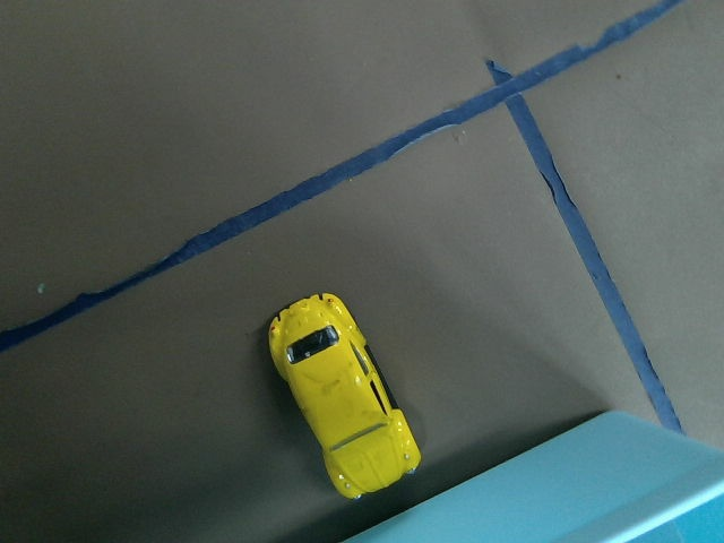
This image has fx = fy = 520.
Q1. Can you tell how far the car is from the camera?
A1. 25 centimetres.

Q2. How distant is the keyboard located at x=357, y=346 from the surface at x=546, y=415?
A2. I don't see a keyboard.

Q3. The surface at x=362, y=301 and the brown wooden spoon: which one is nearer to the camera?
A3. I can't tell, because I don't see any brown wooden spoon.

